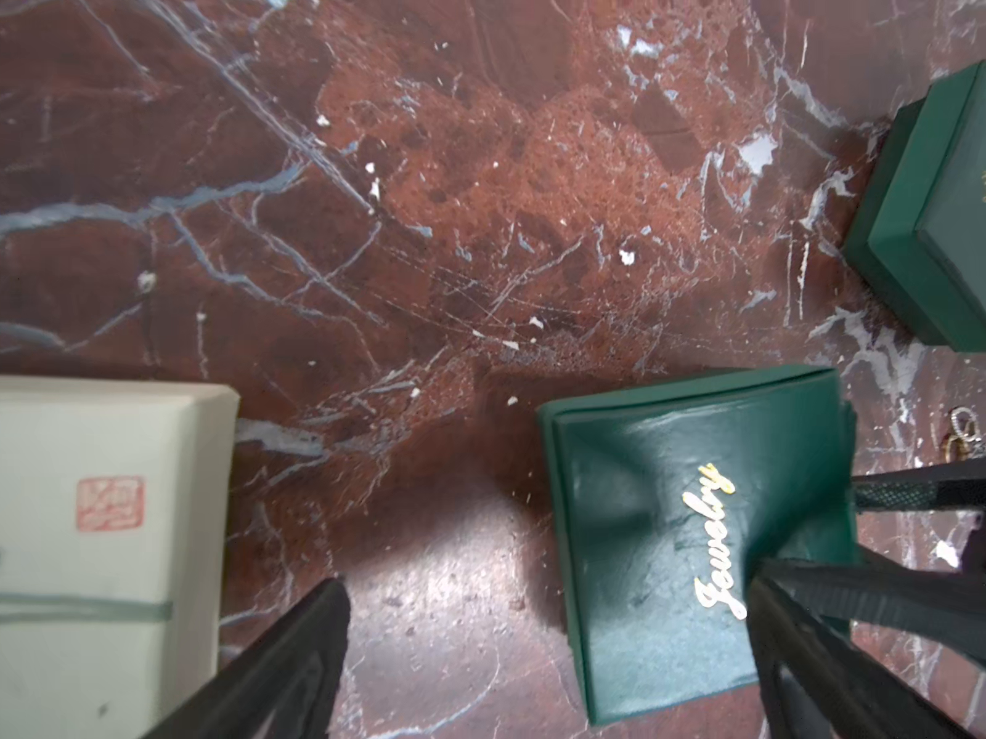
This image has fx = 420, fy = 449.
On a round trip from its current spot to the red seal stamp and back, does the gripper's outbound leg head left in the camera view?
Answer: yes
From the camera's view, which side of the red seal stamp, right or left, is farther from the gripper?
Answer: left
